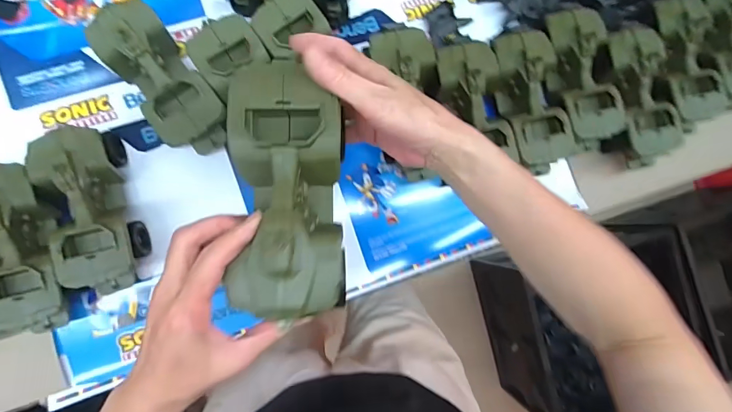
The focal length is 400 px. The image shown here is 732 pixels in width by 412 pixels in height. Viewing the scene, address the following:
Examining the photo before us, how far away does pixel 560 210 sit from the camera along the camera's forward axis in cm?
29.3

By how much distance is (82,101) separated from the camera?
0.502 metres

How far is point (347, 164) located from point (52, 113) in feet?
1.215

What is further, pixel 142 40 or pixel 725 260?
pixel 725 260

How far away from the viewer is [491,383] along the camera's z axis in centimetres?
123.9

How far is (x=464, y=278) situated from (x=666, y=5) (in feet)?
2.949

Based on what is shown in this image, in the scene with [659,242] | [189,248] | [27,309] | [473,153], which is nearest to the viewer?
[189,248]

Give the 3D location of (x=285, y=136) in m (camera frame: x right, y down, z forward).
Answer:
(-0.061, -0.052, 0.301)

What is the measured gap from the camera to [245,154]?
28.3 cm

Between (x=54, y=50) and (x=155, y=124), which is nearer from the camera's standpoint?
(x=155, y=124)

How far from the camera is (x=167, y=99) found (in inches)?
18.26

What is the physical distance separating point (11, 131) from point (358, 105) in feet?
1.565

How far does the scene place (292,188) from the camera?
0.274m

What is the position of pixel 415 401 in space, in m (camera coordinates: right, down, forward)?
(0.046, 0.184, 0.377)

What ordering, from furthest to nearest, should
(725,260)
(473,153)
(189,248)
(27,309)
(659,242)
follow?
(725,260) → (659,242) → (27,309) → (473,153) → (189,248)

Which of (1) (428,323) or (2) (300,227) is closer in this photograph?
(2) (300,227)

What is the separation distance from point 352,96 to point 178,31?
374mm

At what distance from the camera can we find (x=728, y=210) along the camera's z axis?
3.917 ft

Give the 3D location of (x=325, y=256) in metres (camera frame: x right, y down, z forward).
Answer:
(-0.027, 0.033, 0.264)

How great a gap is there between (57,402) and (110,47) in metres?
0.423

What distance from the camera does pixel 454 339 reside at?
127.4 centimetres

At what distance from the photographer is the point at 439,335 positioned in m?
0.586

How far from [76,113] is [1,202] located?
13.8cm
